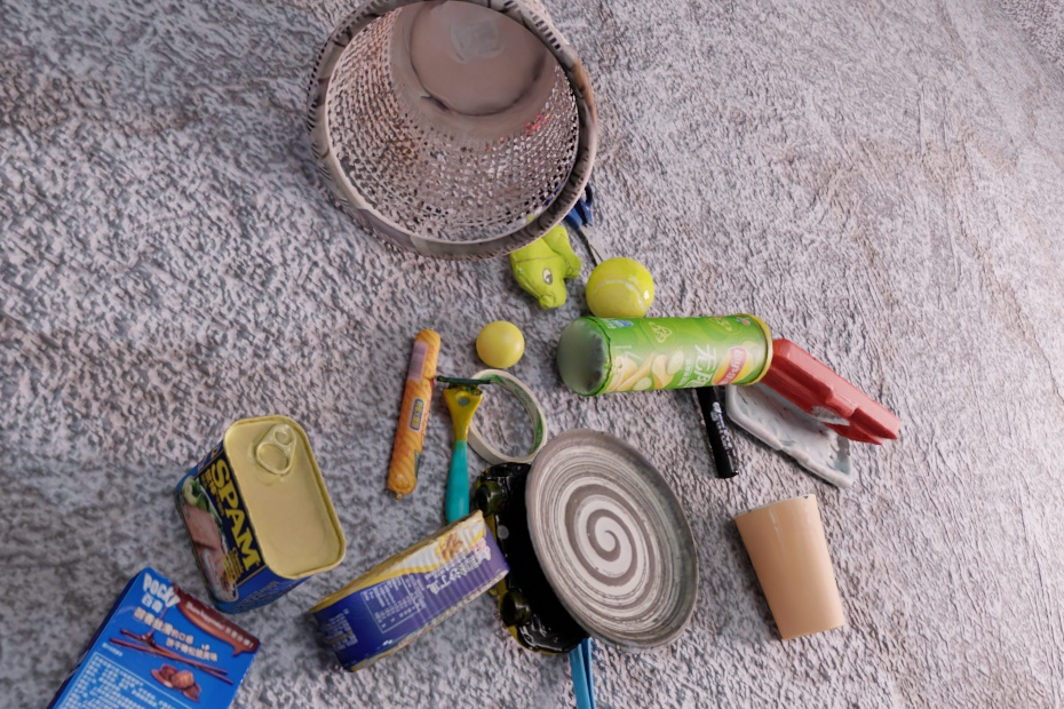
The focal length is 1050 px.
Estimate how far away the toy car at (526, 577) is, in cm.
79.5
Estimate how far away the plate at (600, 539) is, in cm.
80.0
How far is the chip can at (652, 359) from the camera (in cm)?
97.5
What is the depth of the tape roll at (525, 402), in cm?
86.5
